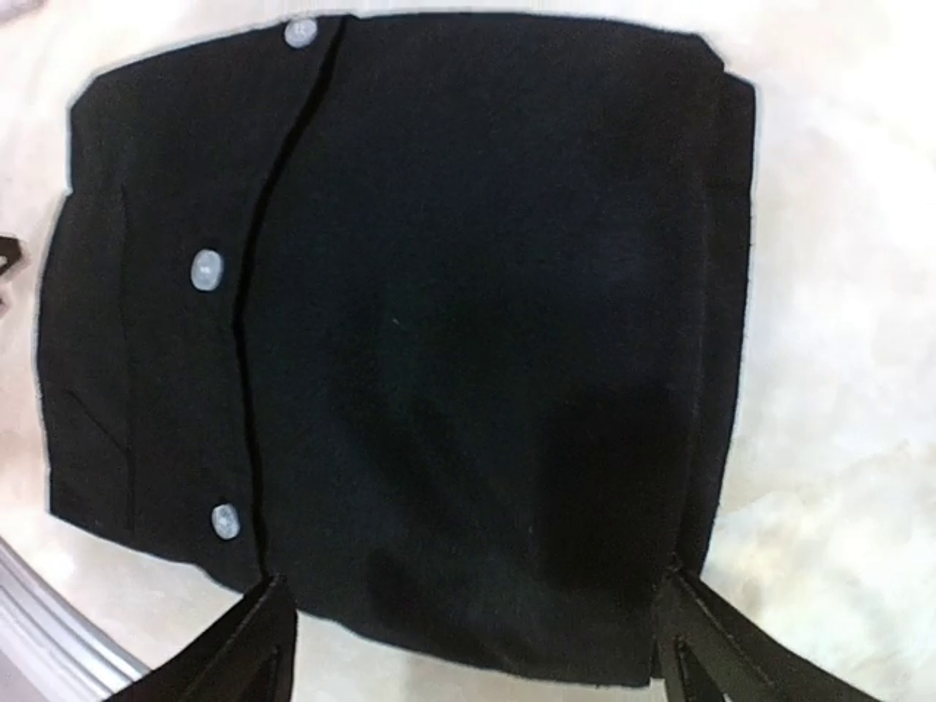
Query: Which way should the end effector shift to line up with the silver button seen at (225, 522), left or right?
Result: left
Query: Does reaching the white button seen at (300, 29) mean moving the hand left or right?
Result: left
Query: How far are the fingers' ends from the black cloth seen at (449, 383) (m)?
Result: 0.064
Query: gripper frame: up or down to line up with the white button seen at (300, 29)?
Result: up
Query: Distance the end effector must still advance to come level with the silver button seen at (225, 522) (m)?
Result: 0.049
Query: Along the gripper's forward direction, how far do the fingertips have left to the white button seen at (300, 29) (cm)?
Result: 11.3
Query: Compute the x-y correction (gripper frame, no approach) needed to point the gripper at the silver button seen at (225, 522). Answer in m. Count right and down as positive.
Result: -0.084, 0.029
